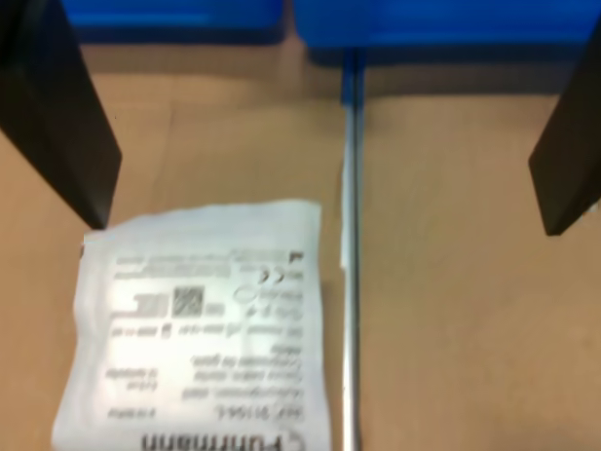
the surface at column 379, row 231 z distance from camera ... 21.8 cm
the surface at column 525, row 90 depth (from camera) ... 25.5 cm
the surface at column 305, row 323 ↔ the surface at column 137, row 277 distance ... 4.9 cm
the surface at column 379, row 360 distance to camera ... 18.9 cm
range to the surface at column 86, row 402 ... 16.1 cm
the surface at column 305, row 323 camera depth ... 16.5 cm
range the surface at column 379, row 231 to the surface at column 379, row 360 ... 5.0 cm
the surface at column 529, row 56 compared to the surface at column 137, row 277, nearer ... the surface at column 137, row 277
